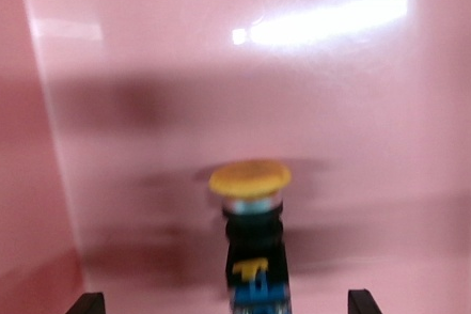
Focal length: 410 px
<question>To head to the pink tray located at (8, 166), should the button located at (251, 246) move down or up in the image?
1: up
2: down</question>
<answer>1</answer>
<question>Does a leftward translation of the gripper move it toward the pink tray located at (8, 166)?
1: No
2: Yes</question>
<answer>2</answer>
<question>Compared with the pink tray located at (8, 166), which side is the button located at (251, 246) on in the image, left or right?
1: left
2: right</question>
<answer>2</answer>
